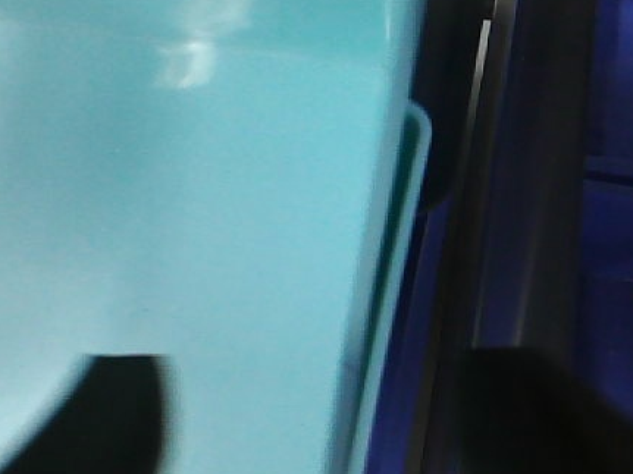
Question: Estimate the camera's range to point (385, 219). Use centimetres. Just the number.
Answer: 17.3

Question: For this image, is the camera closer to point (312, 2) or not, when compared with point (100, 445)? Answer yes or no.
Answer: no

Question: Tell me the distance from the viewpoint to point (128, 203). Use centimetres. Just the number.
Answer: 24.6

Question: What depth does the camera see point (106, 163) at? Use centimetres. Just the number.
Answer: 24.9

